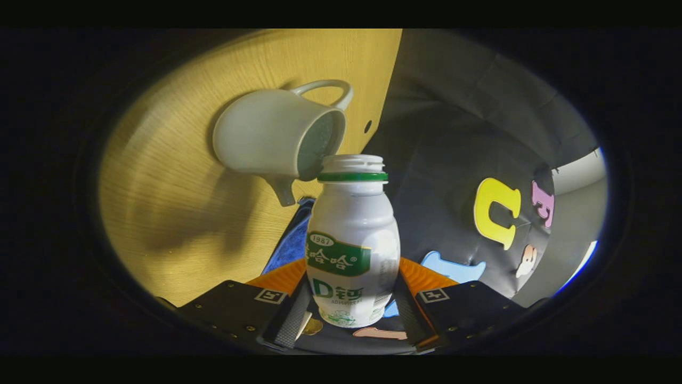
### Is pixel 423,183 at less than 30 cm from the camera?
no

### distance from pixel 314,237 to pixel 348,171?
4.5 cm

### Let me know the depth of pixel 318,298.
10.3 cm

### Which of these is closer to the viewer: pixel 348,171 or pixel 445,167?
pixel 348,171

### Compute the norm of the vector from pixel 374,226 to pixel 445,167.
63.2 cm

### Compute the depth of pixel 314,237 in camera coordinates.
8.8 cm

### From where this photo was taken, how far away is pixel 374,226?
8.3 cm

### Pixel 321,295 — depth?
9.8 cm

